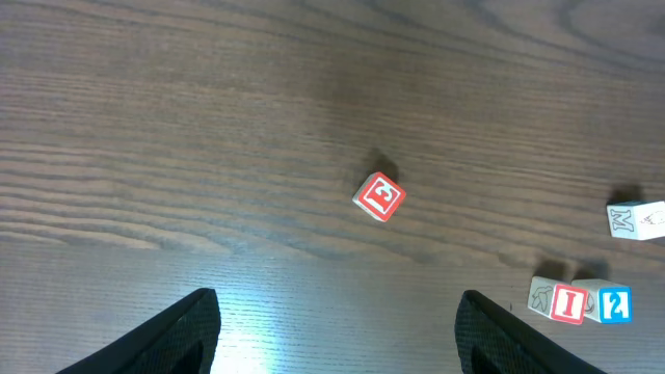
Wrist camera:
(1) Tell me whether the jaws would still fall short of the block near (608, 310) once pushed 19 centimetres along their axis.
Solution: no
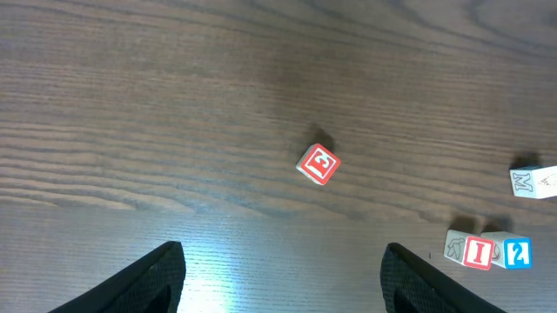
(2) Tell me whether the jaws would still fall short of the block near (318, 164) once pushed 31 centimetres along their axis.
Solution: no
